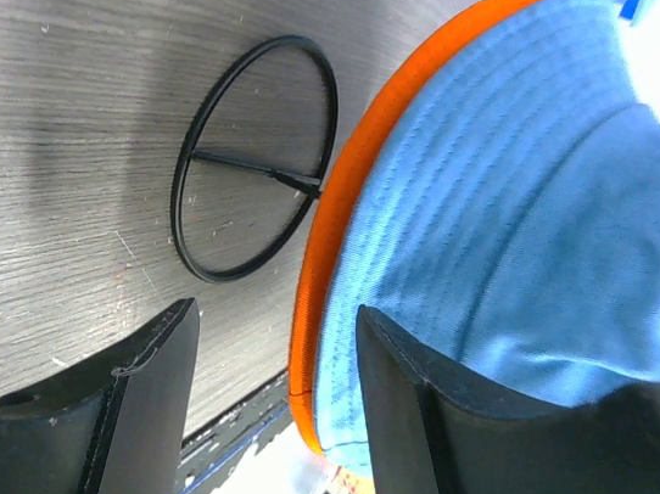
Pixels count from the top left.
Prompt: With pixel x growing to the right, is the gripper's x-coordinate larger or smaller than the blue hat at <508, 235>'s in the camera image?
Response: Smaller

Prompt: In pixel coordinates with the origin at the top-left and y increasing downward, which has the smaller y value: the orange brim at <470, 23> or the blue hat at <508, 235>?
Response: The orange brim

